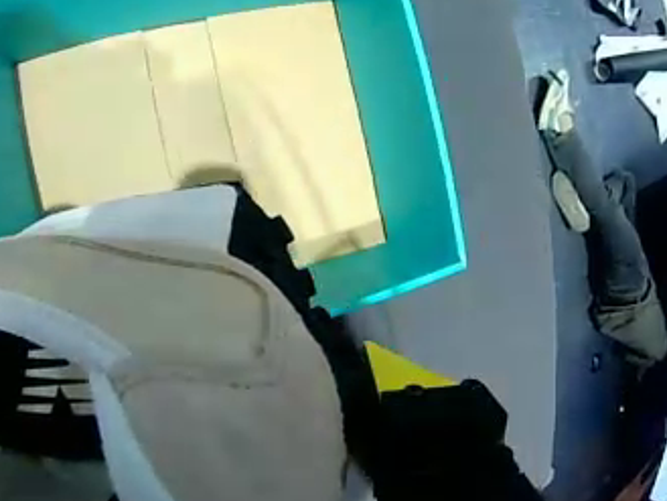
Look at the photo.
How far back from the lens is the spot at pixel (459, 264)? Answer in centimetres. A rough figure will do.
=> 36 centimetres.
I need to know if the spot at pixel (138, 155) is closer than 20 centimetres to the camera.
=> No.
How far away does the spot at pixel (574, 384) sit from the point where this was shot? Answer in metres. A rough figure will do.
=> 1.89 metres.
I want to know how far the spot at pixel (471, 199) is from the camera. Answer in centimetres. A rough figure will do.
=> 53 centimetres.
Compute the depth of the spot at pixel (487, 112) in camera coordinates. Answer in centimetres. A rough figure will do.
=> 52 centimetres.
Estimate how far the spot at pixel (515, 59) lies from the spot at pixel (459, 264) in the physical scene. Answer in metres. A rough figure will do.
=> 0.36 metres.
